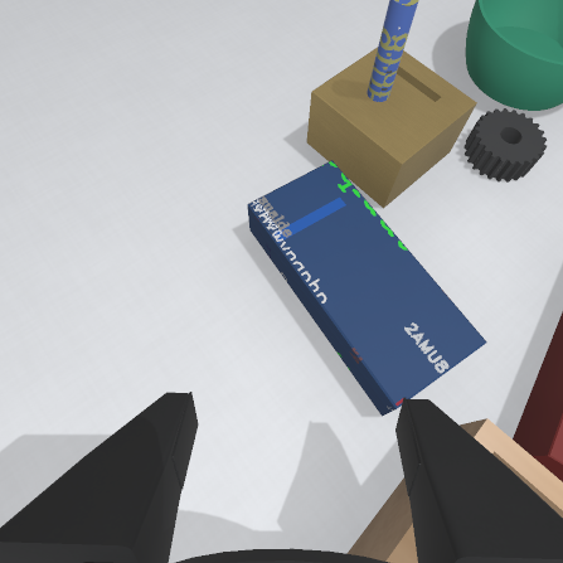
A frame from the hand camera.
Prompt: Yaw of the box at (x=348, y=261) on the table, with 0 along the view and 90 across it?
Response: 35 deg

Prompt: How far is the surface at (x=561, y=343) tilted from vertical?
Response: 0 deg

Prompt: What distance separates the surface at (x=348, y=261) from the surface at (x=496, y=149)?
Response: 4.5in

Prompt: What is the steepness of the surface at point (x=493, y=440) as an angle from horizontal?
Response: 0 deg

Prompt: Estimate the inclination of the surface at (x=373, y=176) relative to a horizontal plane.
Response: 90 deg

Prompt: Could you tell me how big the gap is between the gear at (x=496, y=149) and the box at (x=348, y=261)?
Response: 3.1in

